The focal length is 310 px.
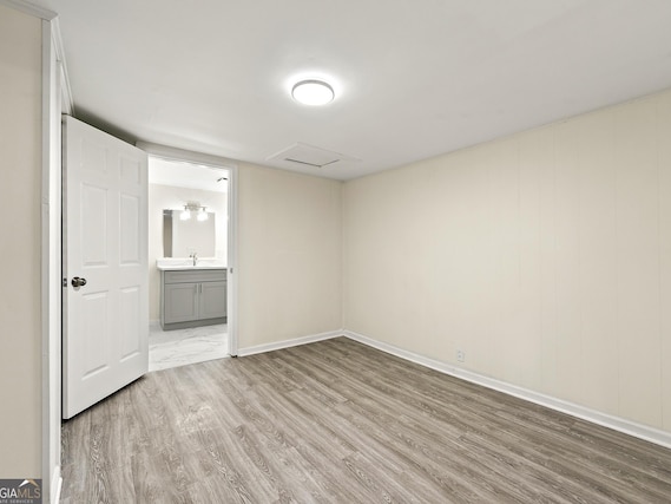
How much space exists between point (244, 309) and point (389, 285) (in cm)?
188

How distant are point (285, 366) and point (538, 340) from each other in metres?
2.52

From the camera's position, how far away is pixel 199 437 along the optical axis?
85.7 inches

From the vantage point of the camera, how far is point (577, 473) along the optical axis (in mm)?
1771

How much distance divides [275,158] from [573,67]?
9.38 ft

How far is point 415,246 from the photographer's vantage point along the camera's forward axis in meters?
3.75

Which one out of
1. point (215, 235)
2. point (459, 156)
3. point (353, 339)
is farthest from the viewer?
point (215, 235)

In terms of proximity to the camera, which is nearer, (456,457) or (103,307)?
(456,457)

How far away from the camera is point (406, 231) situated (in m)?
3.88

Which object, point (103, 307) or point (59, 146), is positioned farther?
point (103, 307)

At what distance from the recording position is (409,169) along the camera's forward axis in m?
3.84

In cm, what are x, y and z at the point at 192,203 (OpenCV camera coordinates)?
(-263, -89, 586)

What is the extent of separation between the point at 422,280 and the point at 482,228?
94 cm

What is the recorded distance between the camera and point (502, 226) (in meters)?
2.90

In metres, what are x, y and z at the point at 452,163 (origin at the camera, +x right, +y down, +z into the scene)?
(1.27, -0.96, 3.34)

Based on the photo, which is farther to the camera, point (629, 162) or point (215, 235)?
point (215, 235)

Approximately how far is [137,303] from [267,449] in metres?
1.95

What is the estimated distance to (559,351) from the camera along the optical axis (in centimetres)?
251

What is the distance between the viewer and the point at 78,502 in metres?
1.61

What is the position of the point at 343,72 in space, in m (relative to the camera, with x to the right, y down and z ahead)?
(0.05, -1.10, 1.92)

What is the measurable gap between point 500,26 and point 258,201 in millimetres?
3148

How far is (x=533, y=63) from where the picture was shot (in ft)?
5.82

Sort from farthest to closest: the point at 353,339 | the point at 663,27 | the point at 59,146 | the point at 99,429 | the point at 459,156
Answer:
the point at 353,339 → the point at 459,156 → the point at 99,429 → the point at 59,146 → the point at 663,27
